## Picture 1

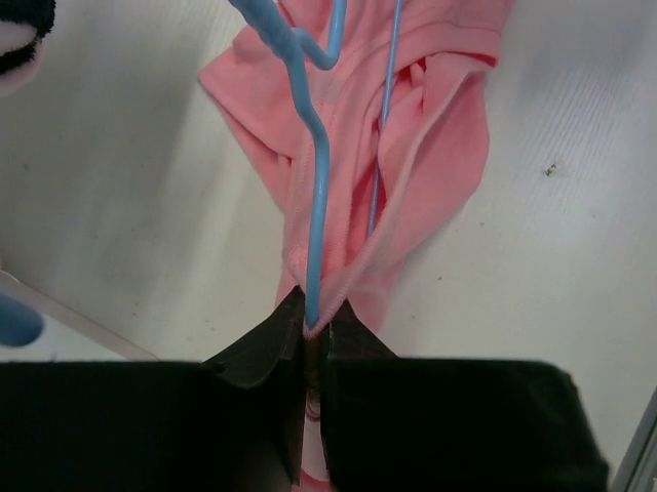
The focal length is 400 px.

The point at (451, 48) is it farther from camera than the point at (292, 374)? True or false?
True.
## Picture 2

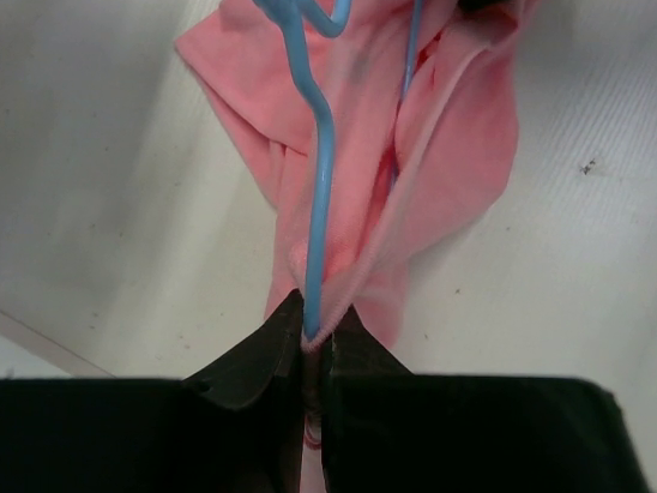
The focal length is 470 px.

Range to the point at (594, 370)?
The camera sees the point at (594, 370) at a depth of 26.2 centimeters.
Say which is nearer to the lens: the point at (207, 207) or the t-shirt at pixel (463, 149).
In the comparison between the point at (207, 207) and the t-shirt at pixel (463, 149), the closer to the camera is the t-shirt at pixel (463, 149).
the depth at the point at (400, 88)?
The distance between the camera and the point at (400, 88) comes out to 23.1 centimeters.
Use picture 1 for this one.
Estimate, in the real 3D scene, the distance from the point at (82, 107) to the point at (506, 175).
The Euclidean distance from the point at (82, 107) to the point at (506, 175) measures 29.1 centimeters.
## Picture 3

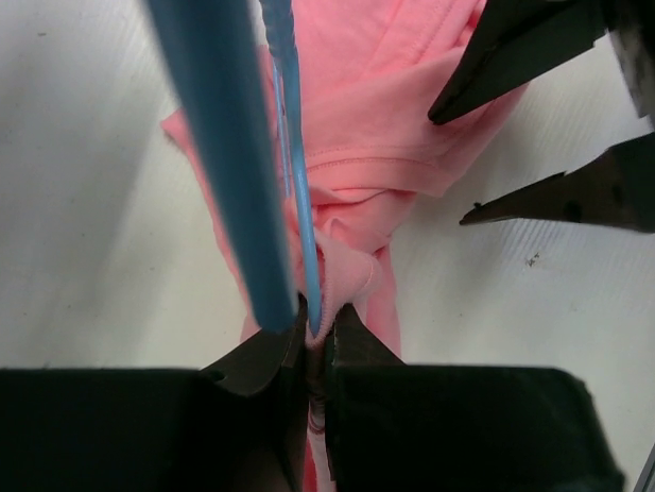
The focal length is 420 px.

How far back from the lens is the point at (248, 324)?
The camera is separated from the point at (248, 324) by 25.5 centimeters.
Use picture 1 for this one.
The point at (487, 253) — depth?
In camera coordinates, the point at (487, 253) has a depth of 26.4 centimeters.
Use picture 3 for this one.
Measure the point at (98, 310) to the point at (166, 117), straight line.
The distance of the point at (98, 310) from the point at (166, 117) is about 12.6 centimeters.
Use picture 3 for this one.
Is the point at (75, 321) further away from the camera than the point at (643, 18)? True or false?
True.
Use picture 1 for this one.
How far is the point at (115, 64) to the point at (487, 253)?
From the point at (115, 64) to the point at (487, 253) it is 28.2 centimeters.
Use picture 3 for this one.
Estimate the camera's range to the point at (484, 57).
The distance between the camera and the point at (484, 57) comes out to 16.3 centimeters.
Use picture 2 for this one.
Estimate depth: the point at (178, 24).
Seen from the camera, the point at (178, 24) lies at a depth of 26.7 centimeters.
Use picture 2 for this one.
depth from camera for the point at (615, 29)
The distance between the lens and the point at (615, 29) is 25.1 centimeters.
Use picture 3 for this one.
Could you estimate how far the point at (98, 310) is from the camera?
The point at (98, 310) sits 25.9 centimeters from the camera.
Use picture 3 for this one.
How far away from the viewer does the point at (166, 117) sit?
The distance from the camera to the point at (166, 117) is 25.5 centimeters.
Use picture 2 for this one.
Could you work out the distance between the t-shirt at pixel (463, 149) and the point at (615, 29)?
The segment joining the t-shirt at pixel (463, 149) and the point at (615, 29) has a length of 11.1 centimeters.
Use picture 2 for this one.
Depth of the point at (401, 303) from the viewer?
The depth of the point at (401, 303) is 26.5 centimeters.
